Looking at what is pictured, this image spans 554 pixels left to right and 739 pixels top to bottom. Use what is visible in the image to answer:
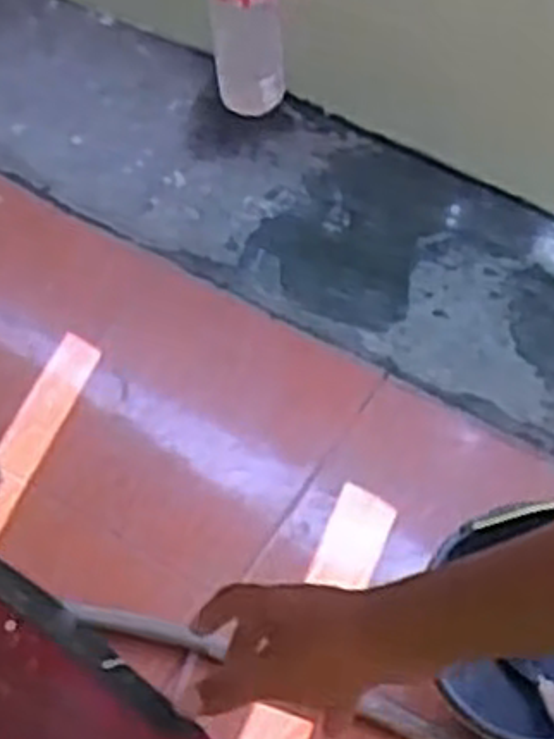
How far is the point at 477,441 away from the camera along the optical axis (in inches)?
64.74

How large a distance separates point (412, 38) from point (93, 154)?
52.8cm

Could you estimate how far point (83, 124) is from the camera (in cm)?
192.8

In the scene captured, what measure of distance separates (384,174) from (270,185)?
179 mm

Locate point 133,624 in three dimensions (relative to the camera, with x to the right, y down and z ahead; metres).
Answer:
(-0.174, 0.311, 1.538)

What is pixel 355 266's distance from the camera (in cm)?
185.3

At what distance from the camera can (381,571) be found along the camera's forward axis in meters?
1.61

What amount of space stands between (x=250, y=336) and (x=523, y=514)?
22.75 inches

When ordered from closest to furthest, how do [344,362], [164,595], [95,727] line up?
[95,727] < [164,595] < [344,362]

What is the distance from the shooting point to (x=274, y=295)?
1799 millimetres

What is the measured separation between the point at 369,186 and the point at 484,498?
1.771 feet

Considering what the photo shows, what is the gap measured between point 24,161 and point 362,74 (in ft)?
1.76

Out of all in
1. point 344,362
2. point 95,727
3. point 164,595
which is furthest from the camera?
point 344,362

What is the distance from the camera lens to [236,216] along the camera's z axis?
6.130 feet

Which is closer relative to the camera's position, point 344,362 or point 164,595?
point 164,595

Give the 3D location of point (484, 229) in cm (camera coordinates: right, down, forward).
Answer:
(31.8, -21.4, 185.0)

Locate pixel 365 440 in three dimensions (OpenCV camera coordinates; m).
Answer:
(0.119, 0.094, 1.639)

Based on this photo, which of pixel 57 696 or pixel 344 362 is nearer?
pixel 57 696

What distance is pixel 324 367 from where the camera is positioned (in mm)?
1786

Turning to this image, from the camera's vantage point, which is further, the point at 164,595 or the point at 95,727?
the point at 164,595

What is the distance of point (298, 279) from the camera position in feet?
5.98

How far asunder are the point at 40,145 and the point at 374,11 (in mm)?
572

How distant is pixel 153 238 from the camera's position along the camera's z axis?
1.86m
